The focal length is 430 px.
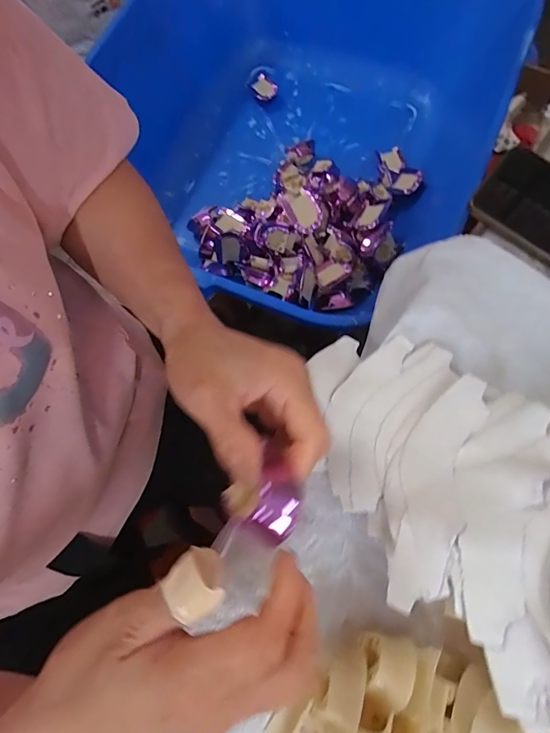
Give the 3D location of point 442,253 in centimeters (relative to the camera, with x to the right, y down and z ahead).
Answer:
(13.7, -9.2, 34.6)

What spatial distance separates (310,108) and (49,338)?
0.681 m

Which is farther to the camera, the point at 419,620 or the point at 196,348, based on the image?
the point at 419,620

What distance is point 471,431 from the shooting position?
0.861 feet

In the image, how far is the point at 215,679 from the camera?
15.9cm

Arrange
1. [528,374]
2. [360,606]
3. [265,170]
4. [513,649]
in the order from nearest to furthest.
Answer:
1. [513,649]
2. [360,606]
3. [528,374]
4. [265,170]

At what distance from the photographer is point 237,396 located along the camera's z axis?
8.81 inches

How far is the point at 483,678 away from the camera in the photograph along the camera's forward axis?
9.51 inches

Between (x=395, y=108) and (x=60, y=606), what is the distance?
0.822 meters

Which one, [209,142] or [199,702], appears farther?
[209,142]

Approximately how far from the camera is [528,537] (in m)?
0.219

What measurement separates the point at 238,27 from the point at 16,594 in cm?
82.8

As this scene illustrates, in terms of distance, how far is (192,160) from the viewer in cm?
70.1

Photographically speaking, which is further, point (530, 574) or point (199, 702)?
point (530, 574)

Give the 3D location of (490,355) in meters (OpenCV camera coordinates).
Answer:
(0.161, -0.008, 0.318)

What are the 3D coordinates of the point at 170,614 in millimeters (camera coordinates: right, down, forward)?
(-41, 96, 165)

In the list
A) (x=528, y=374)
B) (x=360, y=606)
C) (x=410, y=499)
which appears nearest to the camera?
(x=410, y=499)

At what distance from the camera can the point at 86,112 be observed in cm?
25.8

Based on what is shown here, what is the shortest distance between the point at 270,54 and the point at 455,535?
2.599 feet

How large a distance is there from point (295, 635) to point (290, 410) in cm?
10.1

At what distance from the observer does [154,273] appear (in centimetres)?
27.1

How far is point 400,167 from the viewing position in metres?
0.638

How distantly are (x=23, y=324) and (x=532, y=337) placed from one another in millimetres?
337
